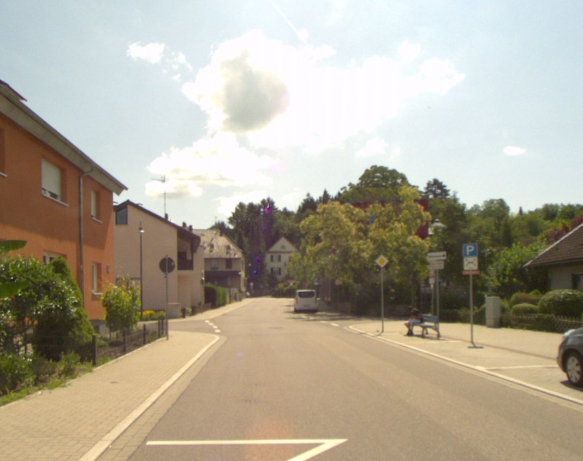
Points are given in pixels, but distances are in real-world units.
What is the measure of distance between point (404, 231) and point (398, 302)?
5.71m

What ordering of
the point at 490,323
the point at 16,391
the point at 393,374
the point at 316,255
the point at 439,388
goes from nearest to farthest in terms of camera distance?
the point at 16,391, the point at 439,388, the point at 393,374, the point at 490,323, the point at 316,255

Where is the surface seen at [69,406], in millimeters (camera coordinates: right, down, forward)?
(-3411, 2663, 7014)

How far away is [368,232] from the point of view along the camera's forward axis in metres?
41.8

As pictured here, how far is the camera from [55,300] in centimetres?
901

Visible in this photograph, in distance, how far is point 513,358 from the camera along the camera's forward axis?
43.8 feet

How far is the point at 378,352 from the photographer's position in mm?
15101

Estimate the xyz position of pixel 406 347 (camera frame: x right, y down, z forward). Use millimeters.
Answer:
(3754, 3929, 16533)

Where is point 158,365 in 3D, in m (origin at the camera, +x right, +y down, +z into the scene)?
(-3.27, 3.26, 11.48)

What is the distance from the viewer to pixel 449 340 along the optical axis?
61.4 feet

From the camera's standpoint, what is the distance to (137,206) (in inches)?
1548

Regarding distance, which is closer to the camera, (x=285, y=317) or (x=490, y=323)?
(x=490, y=323)

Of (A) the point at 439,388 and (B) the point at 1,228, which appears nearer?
(A) the point at 439,388

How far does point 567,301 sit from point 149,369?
52.5 ft

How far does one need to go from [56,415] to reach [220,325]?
21942 millimetres

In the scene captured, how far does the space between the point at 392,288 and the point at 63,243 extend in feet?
99.9

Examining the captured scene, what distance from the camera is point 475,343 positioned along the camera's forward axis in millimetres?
17233

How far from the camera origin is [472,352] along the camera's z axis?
14.7 meters

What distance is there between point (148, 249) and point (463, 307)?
934 inches

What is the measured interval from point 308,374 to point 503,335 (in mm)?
12414

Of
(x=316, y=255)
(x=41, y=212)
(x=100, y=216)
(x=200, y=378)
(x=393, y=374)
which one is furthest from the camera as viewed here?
(x=316, y=255)

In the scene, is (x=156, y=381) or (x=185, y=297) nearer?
(x=156, y=381)

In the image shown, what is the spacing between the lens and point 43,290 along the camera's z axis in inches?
349
